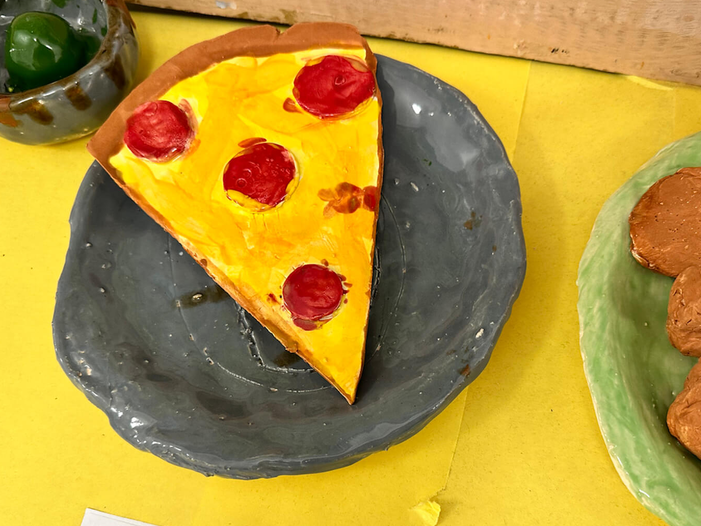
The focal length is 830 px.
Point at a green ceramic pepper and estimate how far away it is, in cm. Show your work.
Location: (41, 50)
Endpoints: (5, 60), (79, 40)
Size in pixels = √((79 − 5)² + (60 − 40)²) = 77 px
True size ≈ 3.6 cm
Distance from the camera = focal length × true size ÷ size in pixels = 830 × 3.6 ÷ 77 = 38.8 cm
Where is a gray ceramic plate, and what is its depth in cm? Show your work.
Location: (240, 367)
Endpoints: (87, 393), (517, 221)
Size in pixels = √((517 − 87)² + (393 − 221)²) = 463 px
True size ≈ 19.5 cm
Distance from the camera = focal length × true size ÷ size in pixels = 830 × 19.5 ÷ 463 = 35.0 cm
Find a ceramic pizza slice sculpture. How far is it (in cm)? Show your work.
Location: (267, 177)
Endpoints: (206, 42), (355, 396)
Size in pixels = √((355 − 206)² + (396 − 42)²) = 384 px
True size ≈ 16.7 cm
Distance from the camera = focal length × true size ÷ size in pixels = 830 × 16.7 ÷ 384 = 36.1 cm
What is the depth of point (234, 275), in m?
0.352
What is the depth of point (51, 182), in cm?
43.1
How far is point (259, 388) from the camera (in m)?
0.346
